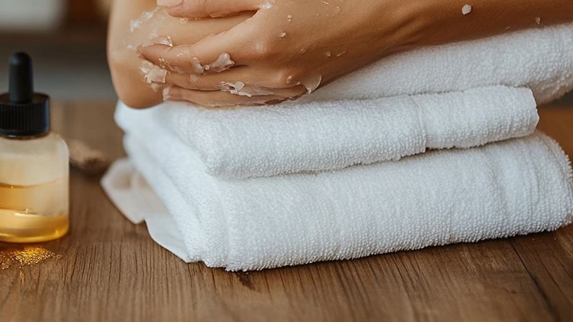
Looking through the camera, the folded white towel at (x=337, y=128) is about 981 millimeters away.
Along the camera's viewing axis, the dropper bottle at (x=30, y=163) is 1019 millimeters out.
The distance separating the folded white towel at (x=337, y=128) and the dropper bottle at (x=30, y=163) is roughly 217 millimeters.
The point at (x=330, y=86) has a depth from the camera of 1010 millimeters.
